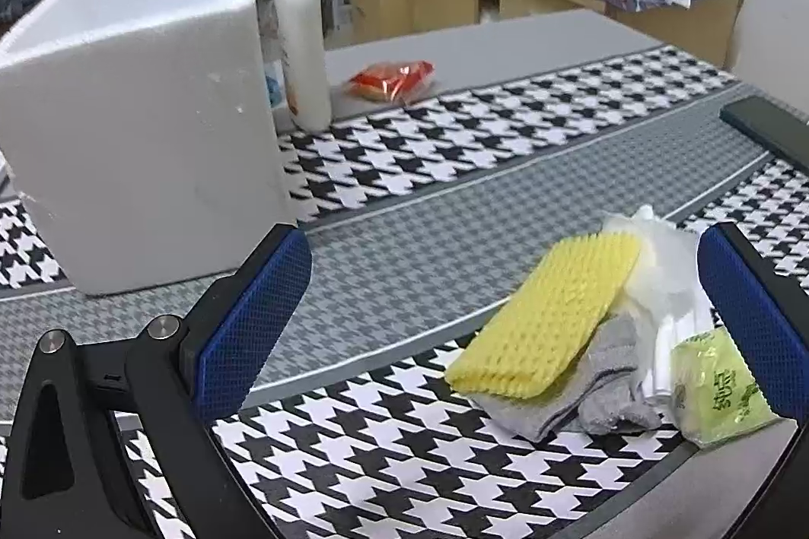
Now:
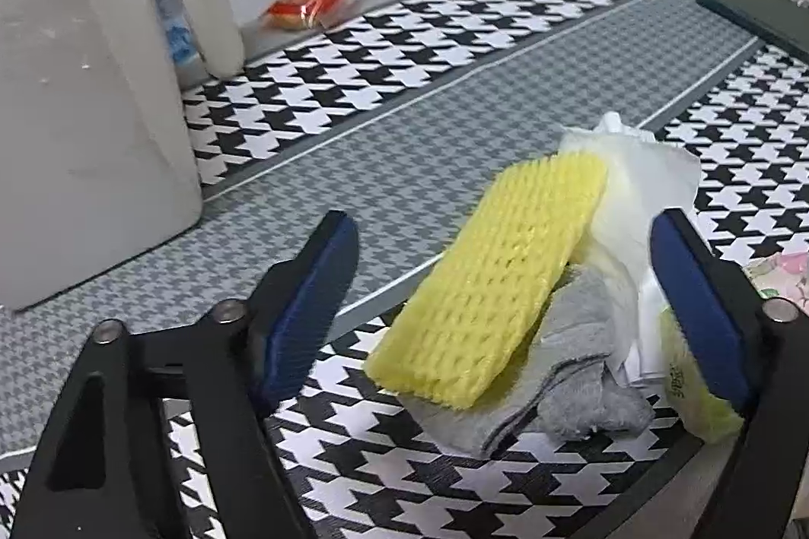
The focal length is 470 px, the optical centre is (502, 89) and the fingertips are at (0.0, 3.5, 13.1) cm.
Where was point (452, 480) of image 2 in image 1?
[504, 463]
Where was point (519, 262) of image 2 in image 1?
[576, 302]
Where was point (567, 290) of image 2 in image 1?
[609, 323]
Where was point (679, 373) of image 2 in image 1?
[682, 390]
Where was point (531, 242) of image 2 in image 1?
[584, 290]
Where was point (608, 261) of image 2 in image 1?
[636, 309]
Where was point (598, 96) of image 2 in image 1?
[633, 192]
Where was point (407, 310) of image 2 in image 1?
[482, 334]
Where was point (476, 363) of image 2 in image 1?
[548, 362]
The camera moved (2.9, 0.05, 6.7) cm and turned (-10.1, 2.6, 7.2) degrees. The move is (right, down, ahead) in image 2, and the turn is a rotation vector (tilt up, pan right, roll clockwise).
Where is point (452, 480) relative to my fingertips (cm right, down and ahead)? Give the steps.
Match in image 1: (504, 463)
Lens distortion: significant, but it mostly cancels in the depth
With the camera's turn undone = (504, 463) rotated by (10.1, -2.6, -7.2) degrees = (520, 342)
Disparity in y = 342 − 480 = -138 px
Pixels from centre = 342 − 89 = 253 px
Depth = (focal length × move down − pixels from centre × move ahead) ÷ disparity = (470 × 0.05 − 253 × 6.7) ÷ (-138) = (23.5 − 1695.1) ÷ (-138) = -1671.6 ÷ (-138) = 12.1 cm
Right of the camera ≈ -1.8 cm
Down from the camera ≈ 13.7 cm
Offset = (right, down, depth) − fingertips = (-1.8, 13.7, 12.1) − (0.0, 3.5, 13.1) = (-1.8, 10.2, -1.0) cm
If I closed now, would that point be between the fingertips? no
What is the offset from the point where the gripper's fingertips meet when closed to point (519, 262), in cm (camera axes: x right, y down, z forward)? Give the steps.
Match in image 1: (576, 302)
Lens distortion: too large to triangulate
Depth ≈ 15.1 cm
Right of the camera ≈ 0.6 cm
Down from the camera ≈ 5.8 cm
Offset = (right, down, depth) − fingertips = (0.6, 5.8, 15.1) − (0.0, 3.5, 13.1) = (0.6, 2.3, 2.0) cm
If I closed now, would that point be between the fingertips? no
